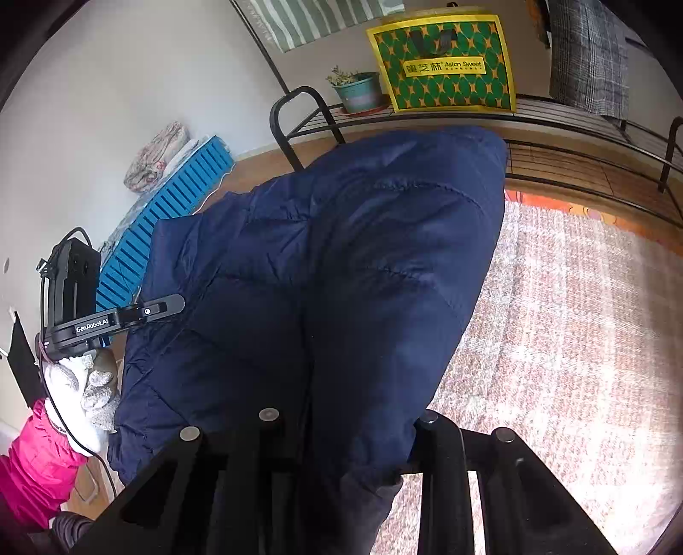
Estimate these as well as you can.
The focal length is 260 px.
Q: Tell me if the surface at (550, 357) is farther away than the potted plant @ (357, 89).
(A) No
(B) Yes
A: (A) No
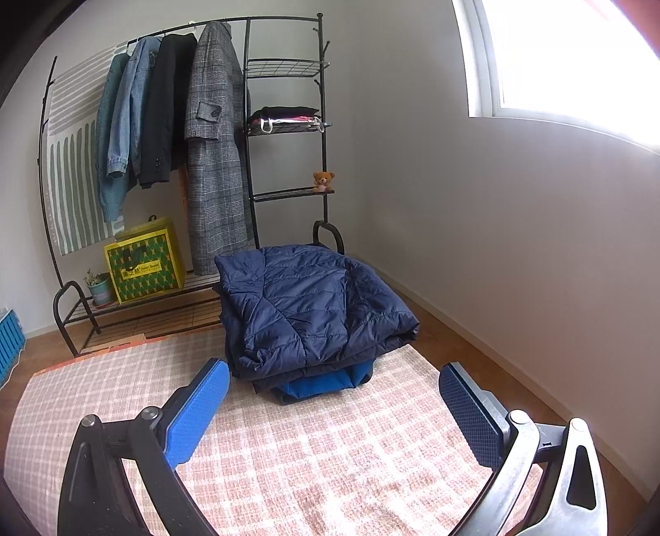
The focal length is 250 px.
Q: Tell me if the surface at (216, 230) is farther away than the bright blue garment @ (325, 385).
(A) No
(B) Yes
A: (B) Yes
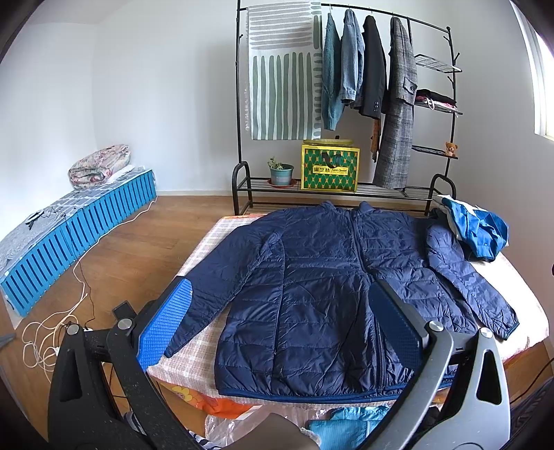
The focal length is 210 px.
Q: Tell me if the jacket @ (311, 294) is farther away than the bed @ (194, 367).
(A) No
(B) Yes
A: (B) Yes
